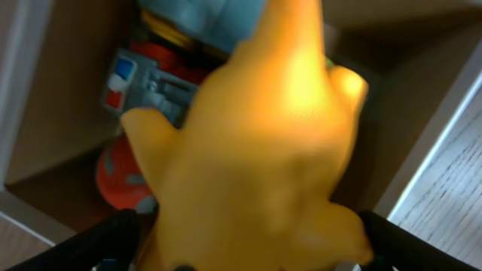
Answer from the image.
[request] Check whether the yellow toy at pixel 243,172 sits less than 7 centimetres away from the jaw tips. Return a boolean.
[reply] True
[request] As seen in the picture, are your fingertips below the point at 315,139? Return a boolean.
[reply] True
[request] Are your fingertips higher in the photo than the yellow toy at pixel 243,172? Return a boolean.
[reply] False
